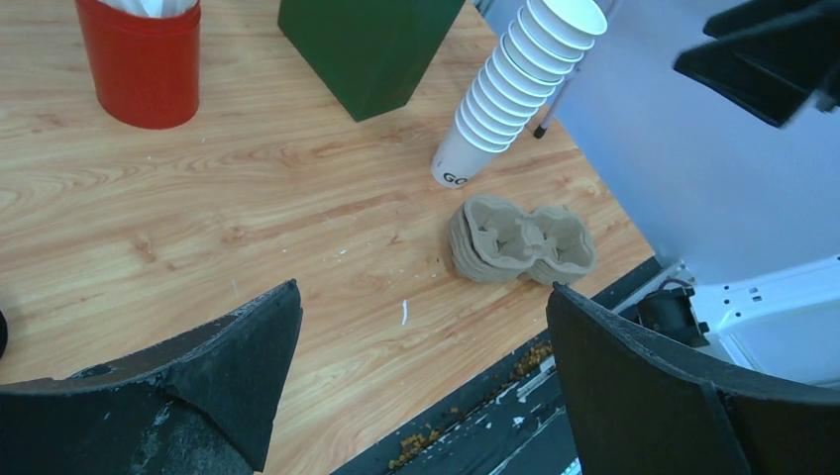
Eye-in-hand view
**Question:** hmm, the cup at x=141, y=48... left of my hand or right?
**Answer:** Hmm, left.

**Question:** I need the approach-axis distance from the fingertips to the cup at x=141, y=48.
**Answer:** Looks like 321 mm.

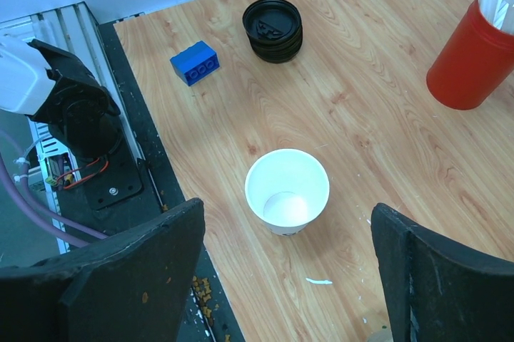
**Question:** hmm, the black lid at x=272, y=17... left of my hand or right?
**Answer:** Hmm, left.

**Question:** I need the approach-axis distance from the fingertips to the cup at x=484, y=53.
**Answer:** Looks like 304 mm.

